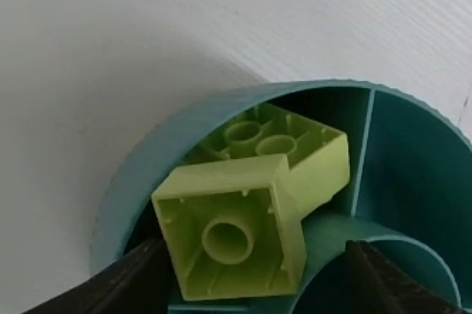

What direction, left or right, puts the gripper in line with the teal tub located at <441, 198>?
right
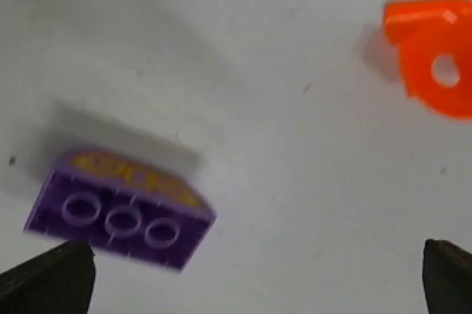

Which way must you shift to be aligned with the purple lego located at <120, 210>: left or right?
left
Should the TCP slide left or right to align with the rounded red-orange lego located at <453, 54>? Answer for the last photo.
right
